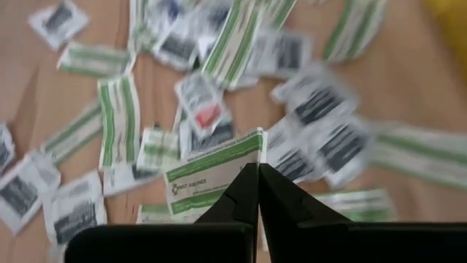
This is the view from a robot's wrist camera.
Question: Which way, left or right, should the green-striped bandage packet at (x=117, y=93) be dragged across the image to reach the long green-and-white strip at (x=228, y=59)?
A. right
B. left
Answer: A. right

Question: In this wrist-camera shot, is the long green-and-white strip at (x=228, y=59) to the right or the left of the green-and-white strip packet at (x=82, y=131)?
A. left
B. right
Answer: B. right

Question: Would a 0.057 m advance of the gripper leave its fingertips short of the spot where they're even with the green-and-white strip packet at (x=82, y=131)?
A. No
B. Yes
Answer: B. Yes

Question: To reach the green-and-white strip packet at (x=82, y=131), which vertical direction in the picture must the long green-and-white strip at (x=228, y=59) travel?
A. up
B. down
Answer: B. down

